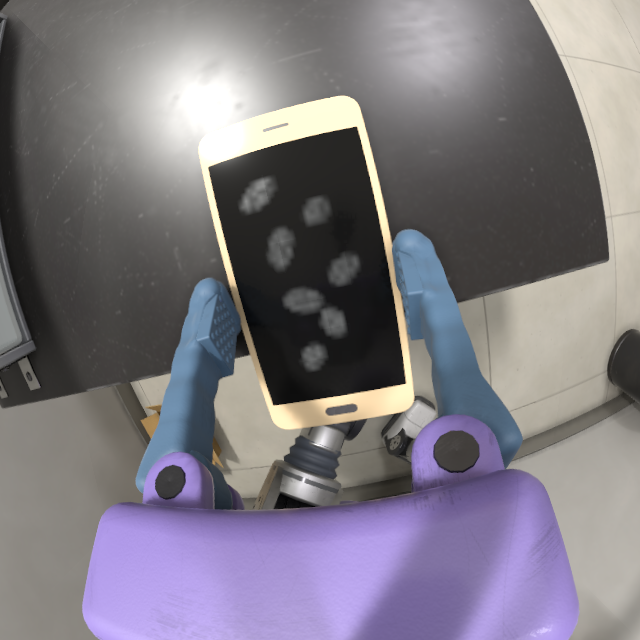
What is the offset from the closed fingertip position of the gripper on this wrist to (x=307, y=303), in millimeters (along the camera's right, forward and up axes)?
(-2, 6, -9)

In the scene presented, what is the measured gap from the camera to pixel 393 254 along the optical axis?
121 mm

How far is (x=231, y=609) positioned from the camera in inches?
1.15

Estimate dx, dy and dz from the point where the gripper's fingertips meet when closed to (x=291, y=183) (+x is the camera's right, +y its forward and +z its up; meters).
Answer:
(-0.008, -0.009, 0.043)

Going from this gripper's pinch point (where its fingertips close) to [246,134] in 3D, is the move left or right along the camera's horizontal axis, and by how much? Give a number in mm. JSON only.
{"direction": "left", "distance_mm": 29}

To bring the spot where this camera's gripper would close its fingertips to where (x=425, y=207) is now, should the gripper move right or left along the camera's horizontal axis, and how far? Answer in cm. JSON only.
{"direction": "right", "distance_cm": 5.2}

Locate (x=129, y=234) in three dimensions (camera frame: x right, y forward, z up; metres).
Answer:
(-0.102, 0.141, 0.046)

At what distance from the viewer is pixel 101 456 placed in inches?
30.07

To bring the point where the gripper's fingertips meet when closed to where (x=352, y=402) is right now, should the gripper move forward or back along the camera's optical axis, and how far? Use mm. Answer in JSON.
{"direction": "forward", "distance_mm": 20}

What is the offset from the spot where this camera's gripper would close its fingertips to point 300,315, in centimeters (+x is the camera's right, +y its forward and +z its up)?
(-0.5, 0.9, -1.4)

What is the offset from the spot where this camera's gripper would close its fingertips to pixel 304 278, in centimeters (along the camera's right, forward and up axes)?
(-0.3, 0.3, 0.2)

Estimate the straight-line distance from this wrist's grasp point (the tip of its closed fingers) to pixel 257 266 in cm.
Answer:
2.6

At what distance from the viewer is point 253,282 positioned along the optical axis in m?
0.14

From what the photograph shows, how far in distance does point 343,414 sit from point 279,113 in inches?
5.93

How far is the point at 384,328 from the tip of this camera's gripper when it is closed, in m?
0.04

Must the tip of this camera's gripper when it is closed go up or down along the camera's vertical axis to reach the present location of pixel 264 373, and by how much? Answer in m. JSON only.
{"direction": "down", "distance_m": 0.043}

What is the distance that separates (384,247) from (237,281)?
6.9 cm

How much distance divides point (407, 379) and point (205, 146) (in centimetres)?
15.0

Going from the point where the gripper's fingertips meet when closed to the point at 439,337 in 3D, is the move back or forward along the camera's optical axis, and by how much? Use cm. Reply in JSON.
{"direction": "back", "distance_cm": 5.5}

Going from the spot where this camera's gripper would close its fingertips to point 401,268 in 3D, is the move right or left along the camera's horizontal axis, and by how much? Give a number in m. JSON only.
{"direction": "right", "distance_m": 0.033}
